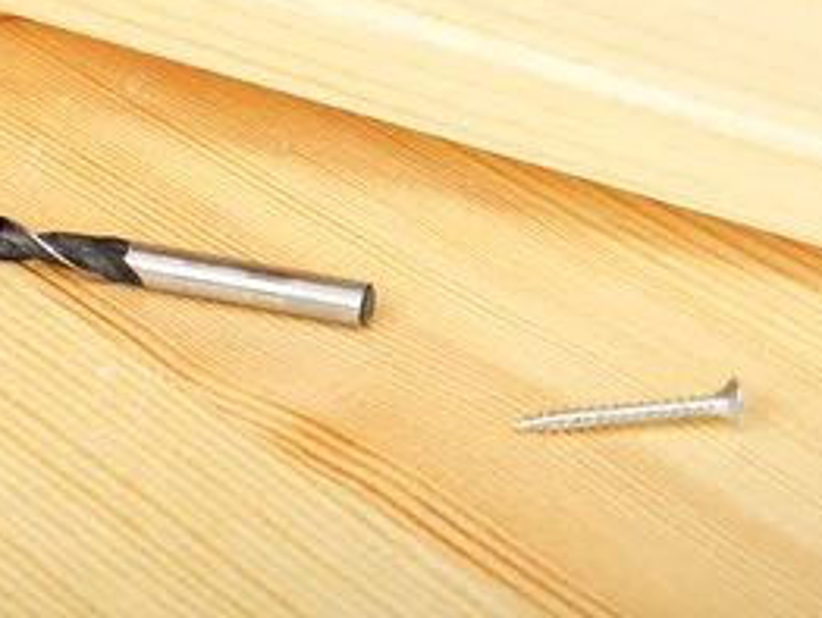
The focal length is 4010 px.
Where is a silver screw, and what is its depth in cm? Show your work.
Position in the image: (644, 412)
Endpoints: (516, 425), (741, 403)
Apparent size = √((741 - 516)² + (425 - 403)²) = 226 px
Physical size ≈ 3.9 cm
Depth = focal length · physical size / apparent size = 4010 · 3.9 / 226 = 69.2 cm
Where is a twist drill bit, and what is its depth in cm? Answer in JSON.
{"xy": [70, 249], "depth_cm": 72.8}
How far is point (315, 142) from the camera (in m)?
0.758
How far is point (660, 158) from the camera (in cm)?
70.5
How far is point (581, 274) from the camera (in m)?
0.727
